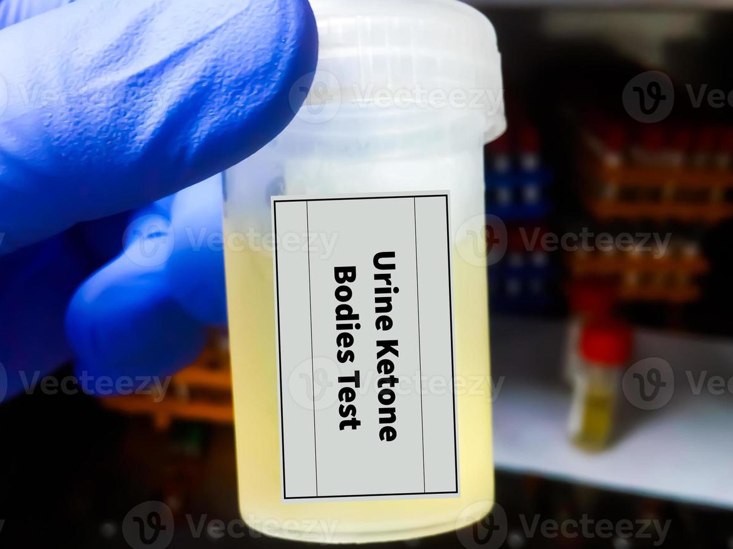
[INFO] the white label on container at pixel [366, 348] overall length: 3.9cm
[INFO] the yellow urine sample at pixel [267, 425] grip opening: 4.1cm
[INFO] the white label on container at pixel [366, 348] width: 2.2cm
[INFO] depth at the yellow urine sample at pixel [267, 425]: 11.1cm
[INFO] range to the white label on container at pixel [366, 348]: 10.8cm
